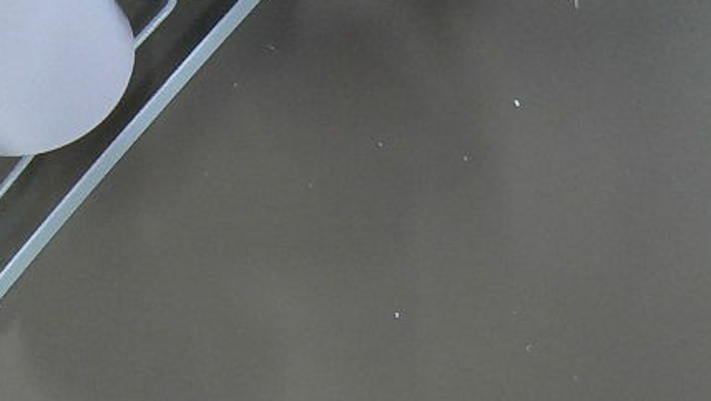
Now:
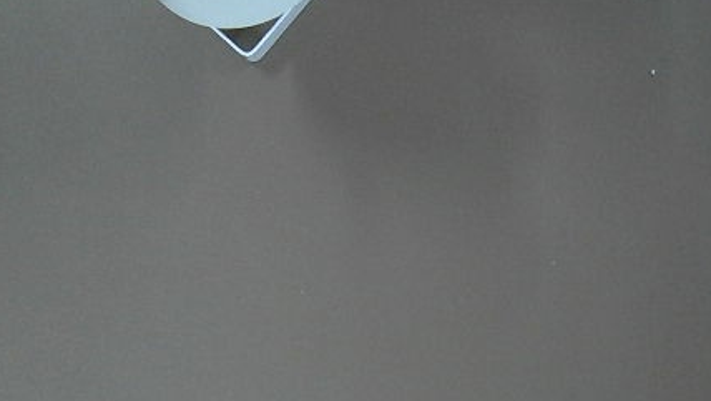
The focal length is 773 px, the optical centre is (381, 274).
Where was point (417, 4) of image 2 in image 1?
[148, 255]
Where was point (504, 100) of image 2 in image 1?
[244, 350]
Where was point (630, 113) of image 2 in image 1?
[377, 357]
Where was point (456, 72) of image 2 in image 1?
[191, 323]
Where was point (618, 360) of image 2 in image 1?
out of view
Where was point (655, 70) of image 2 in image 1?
[399, 311]
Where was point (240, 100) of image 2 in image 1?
out of view
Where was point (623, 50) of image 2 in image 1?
[365, 292]
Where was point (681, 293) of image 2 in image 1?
out of view
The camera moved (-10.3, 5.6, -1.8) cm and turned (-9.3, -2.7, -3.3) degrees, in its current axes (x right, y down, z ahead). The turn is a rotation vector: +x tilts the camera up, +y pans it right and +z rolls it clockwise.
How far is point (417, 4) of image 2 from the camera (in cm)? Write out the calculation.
In image 1: (148, 255)
Lens distortion: small
Without the rotation = (148, 255) rotated by (9.3, 2.7, 3.3) degrees = (188, 116)
Disparity in x = 188 - 417 = -229 px
Pixels from centre = 188 - 381 = -193 px
Depth = (focal length * move right - pixels from centre * move ahead) / disparity = (773 * (-10.3) - (-193) * (-1.8)) / (-229) = (-7961.9 - 347.4) / (-229) = -8309.3 / (-229) = 36.3 cm
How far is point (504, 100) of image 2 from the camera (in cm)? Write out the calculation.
In image 1: (244, 350)
Lens distortion: small
Without the rotation = (244, 350) rotated by (9.3, 2.7, 3.3) degrees = (281, 217)
Disparity in x = 281 - 504 = -223 px
Pixels from centre = 281 - 381 = -100 px
Depth = (focal length * move right - pixels from centre * move ahead) / disparity = (773 * (-10.3) - (-100) * (-1.8)) / (-223) = (-7961.9 - 180) / (-223) = -8141.9 / (-223) = 36.5 cm
